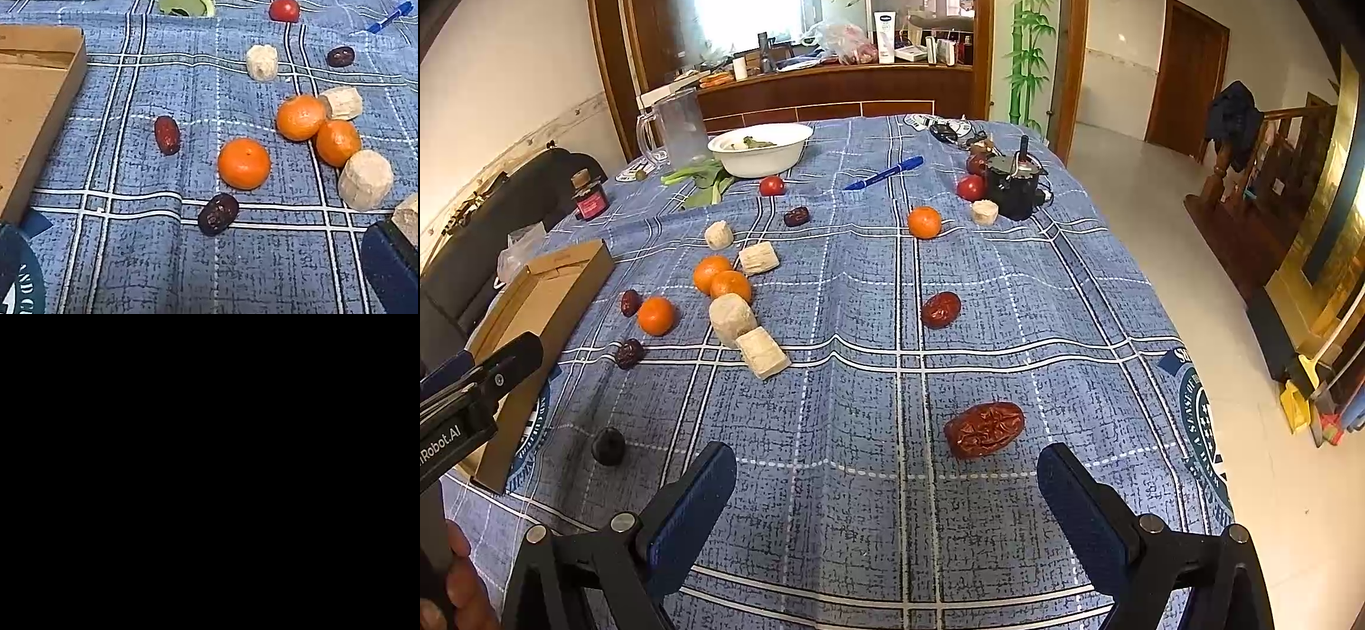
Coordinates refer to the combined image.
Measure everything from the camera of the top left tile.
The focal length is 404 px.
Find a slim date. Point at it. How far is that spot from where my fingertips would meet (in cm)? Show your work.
Where the fingertips would meet: at (191, 209), depth ≈ 13.1 cm
Slim date: at (167, 135), depth ≈ 27.2 cm
Ahead = object depth - fingertip depth = 27.2 - 13.1 = 14.1 cm
Right of the fingertips ≈ -1.7 cm
Down from the fingertips ≈ -1.3 cm
Total distance = √(ahead² + right² + down²) = √(14.1² + (-1.7)² + (-1.3)²) = 14.3 cm
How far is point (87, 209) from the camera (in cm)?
23.5
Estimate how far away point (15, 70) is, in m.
0.340
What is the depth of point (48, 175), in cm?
25.7
